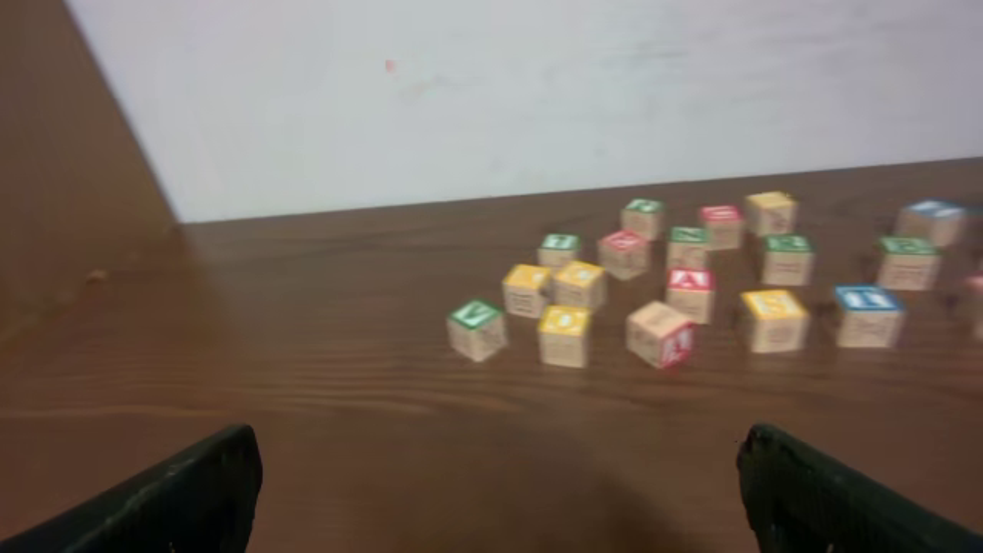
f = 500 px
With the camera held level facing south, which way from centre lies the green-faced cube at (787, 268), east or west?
West.

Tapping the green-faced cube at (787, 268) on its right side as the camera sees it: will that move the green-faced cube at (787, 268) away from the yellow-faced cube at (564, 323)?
No.

